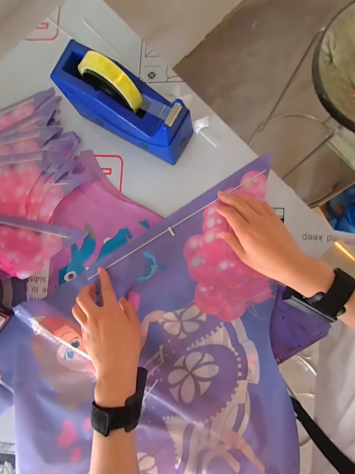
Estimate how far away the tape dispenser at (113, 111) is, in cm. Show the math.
Edge pixels: (55, 66), (189, 140)
True size: about 23.8 cm
Size in pixels = sqrt((189 - 55)^2 + (140 - 66)^2) = 153 px
Focal length: about 220 px
Depth = focal length * true size / size in pixels = 220 * 23.8 / 153 = 34.2 cm
